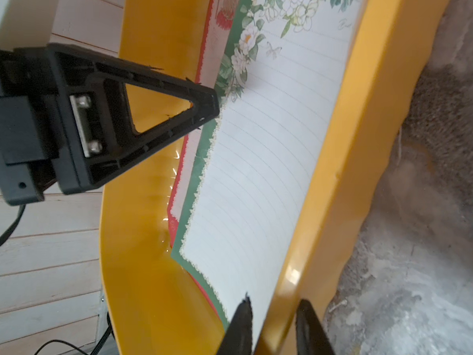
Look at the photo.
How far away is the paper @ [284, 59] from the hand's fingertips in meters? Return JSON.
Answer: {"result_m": 0.133}
